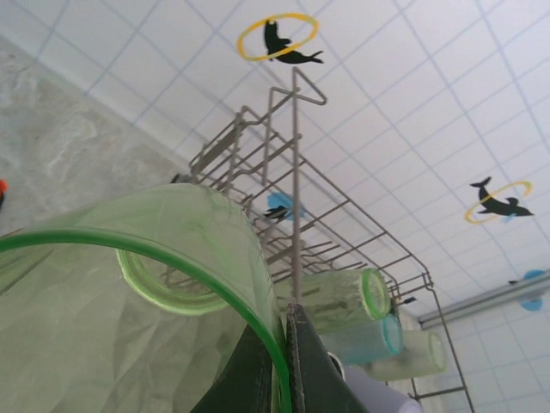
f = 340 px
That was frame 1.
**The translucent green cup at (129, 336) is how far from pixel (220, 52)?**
That's roughly 408 millimetres.

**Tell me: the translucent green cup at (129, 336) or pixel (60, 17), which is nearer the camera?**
The translucent green cup at (129, 336).

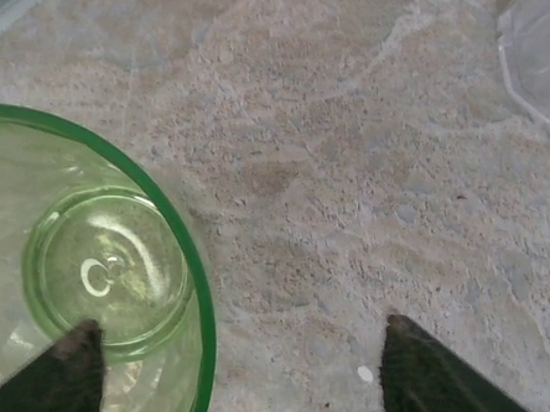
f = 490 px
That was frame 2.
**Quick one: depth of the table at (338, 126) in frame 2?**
It's 175 millimetres away.

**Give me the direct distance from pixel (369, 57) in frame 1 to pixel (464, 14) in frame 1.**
Estimated: 123 millimetres.

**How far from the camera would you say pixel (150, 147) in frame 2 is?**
172 millimetres, roughly.

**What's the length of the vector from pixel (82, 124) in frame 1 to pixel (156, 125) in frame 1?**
Straight line: 118 millimetres.

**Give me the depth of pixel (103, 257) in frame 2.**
Pixel (103, 257) in frame 2 sits about 171 millimetres away.

